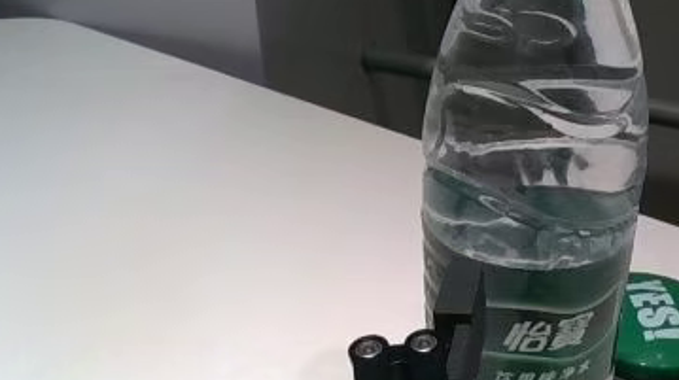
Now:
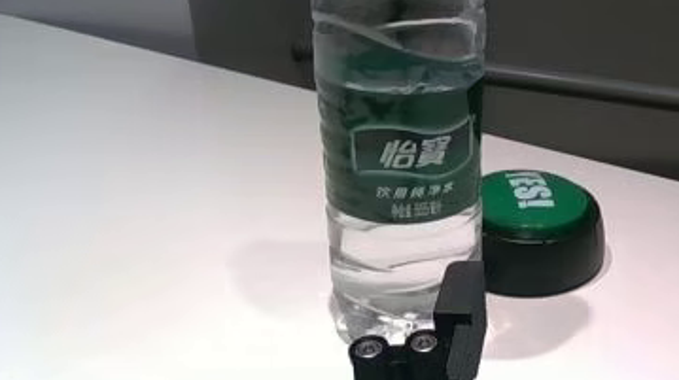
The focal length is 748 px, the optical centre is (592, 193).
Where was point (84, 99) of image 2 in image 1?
[140, 132]
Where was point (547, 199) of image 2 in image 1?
[677, 327]
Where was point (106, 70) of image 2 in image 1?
[165, 93]
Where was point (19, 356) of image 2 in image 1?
out of view
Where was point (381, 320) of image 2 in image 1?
out of view
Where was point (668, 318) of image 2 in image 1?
out of view
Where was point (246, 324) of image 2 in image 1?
out of view
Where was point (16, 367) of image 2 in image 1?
out of view
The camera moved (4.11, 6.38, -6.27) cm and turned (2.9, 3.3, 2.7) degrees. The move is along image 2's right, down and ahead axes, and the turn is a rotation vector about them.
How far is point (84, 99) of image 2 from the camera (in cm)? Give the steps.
Same point in image 1: (140, 132)
Lens distortion: too large to triangulate
Depth ≈ 51.1 cm
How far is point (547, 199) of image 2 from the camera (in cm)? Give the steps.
Same point in image 1: (677, 327)
Lens distortion: small
Without the rotation = (677, 327) rotated by (-2.9, -3.3, -2.7) degrees = (641, 362)
Parallax in y = 362 - 199 = 163 px
Pixels from centre = 362 - 193 = 169 px
Depth = (focal length · move down - pixels from centre · move ahead) / parallax = (748 · 6.38 - 169 · (-6.27)) / 163 = (4772.24 - (-1059.63)) / 163 = 5831.87 / 163 = 35.8 cm
